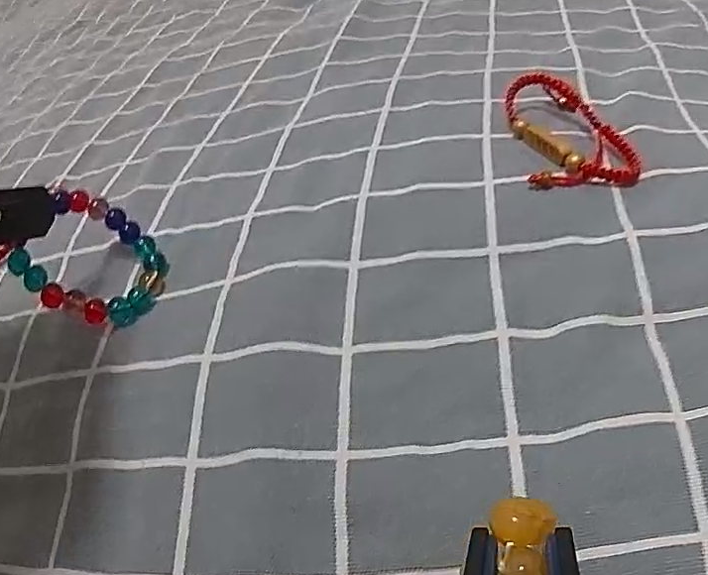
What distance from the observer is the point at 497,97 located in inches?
11.40

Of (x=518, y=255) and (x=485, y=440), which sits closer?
(x=485, y=440)

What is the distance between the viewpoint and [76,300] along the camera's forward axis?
224 mm

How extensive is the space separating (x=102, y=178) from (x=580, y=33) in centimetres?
29.6

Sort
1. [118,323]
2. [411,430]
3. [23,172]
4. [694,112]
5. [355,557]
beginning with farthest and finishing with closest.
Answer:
[23,172]
[694,112]
[118,323]
[411,430]
[355,557]

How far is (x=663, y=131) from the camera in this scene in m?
0.249

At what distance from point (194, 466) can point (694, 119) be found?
10.25 inches

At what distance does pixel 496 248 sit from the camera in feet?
0.691

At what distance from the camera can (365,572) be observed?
0.146 meters

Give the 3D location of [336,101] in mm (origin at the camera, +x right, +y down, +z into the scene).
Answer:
(-13, -99, 319)

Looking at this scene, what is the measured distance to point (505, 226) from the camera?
0.217 metres

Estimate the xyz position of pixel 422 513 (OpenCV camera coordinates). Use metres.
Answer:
(0.017, 0.059, 0.154)

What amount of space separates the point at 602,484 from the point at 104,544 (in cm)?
15.0

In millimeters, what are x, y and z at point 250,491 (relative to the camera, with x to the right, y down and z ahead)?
(-32, 57, 169)

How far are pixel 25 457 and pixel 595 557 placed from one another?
0.196 metres

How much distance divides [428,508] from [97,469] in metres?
0.112

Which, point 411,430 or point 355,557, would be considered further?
point 411,430

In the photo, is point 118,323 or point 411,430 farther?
point 118,323

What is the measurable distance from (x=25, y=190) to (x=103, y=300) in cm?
5.6

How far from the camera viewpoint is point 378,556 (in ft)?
0.486

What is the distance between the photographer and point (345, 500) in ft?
0.529

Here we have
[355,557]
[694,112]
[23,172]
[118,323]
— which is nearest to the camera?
[355,557]

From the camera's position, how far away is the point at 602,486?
0.145 m
